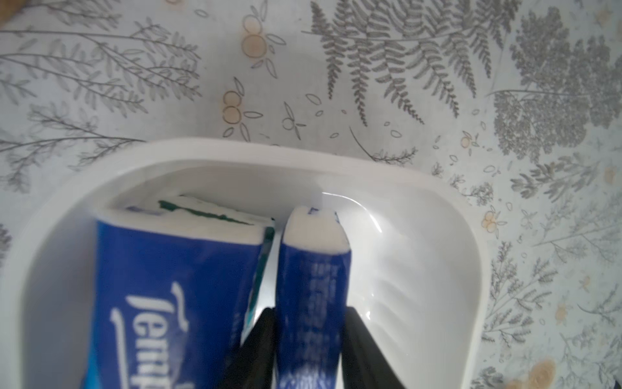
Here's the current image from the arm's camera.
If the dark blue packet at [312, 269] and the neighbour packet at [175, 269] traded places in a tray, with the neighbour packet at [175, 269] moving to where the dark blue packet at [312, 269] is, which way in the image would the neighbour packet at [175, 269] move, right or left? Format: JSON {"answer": "right"}
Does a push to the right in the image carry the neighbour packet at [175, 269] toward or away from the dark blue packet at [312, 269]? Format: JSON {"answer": "toward"}
